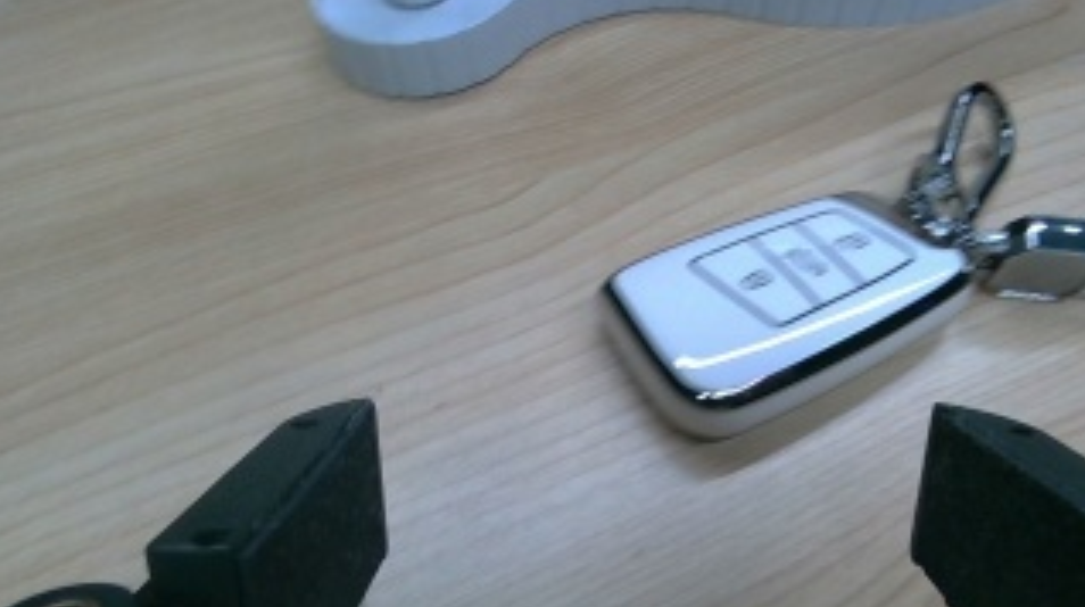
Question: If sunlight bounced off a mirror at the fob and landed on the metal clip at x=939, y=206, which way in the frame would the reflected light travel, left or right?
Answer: right

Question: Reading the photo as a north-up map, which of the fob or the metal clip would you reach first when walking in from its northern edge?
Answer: the metal clip

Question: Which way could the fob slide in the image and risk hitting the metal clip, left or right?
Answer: right

